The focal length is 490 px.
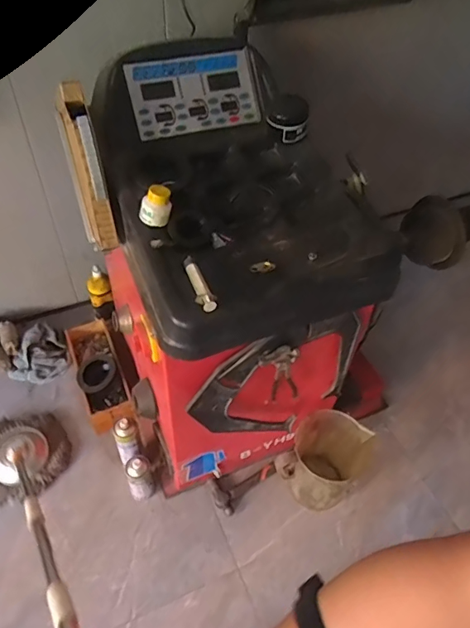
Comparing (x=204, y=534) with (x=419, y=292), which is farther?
(x=419, y=292)

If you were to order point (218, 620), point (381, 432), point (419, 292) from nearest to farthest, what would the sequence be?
point (218, 620) → point (381, 432) → point (419, 292)

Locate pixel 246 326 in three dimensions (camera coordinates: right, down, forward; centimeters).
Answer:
(1.8, 2.1, 80.3)

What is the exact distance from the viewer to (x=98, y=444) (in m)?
1.382

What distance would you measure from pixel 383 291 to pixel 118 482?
2.912 ft

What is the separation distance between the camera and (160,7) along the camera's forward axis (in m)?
1.139

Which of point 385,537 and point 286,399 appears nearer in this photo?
point 286,399

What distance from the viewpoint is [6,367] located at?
1.482m

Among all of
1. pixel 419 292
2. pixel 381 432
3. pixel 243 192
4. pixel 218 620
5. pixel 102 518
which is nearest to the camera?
pixel 243 192

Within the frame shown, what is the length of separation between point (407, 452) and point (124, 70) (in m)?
1.228

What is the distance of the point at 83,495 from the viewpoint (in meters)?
1.311

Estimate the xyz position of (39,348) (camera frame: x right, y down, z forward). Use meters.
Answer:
(-0.606, 0.106, 1.507)

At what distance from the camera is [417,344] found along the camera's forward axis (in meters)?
1.707

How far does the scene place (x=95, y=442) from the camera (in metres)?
1.384

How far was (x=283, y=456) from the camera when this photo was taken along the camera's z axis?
1183mm

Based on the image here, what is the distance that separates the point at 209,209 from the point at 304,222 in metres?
0.214

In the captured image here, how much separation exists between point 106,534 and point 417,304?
4.014ft

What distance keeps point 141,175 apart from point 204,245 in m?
0.176

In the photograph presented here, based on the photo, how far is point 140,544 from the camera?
1.240 m

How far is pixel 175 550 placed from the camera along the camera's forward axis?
122.8cm

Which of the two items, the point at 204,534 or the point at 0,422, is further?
the point at 0,422

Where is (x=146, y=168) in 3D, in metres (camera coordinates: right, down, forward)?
(-0.164, -0.268, 0.899)

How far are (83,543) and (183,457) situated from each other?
349 mm
